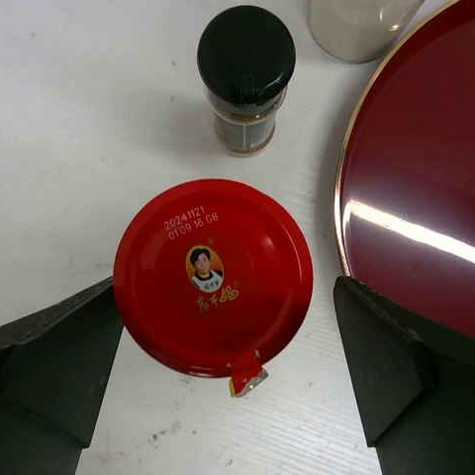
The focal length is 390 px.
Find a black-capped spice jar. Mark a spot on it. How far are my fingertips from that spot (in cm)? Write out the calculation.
Where the fingertips would meet: pixel (229, 286), depth ≈ 14.9 cm
Black-capped spice jar: pixel (245, 53), depth ≈ 15.7 cm
Ahead = object depth − fingertip depth = 15.7 − 14.9 = 0.8 cm
Right of the fingertips ≈ 0.6 cm
Down from the fingertips ≈ -9.4 cm
Straight-line distance = √(ahead² + right² + down²) = √(0.8² + 0.6² + (-9.4)²) = 9.5 cm
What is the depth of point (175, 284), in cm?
12.5
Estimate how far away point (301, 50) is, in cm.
26.1
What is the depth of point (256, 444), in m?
0.26
